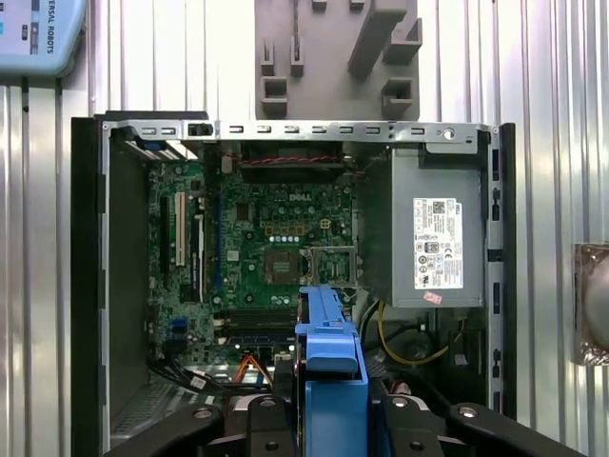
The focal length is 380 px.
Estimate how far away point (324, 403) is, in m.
0.13
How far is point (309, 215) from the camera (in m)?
0.46
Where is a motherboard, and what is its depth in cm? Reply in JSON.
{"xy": [235, 245], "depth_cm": 45.4}
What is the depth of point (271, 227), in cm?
44.9
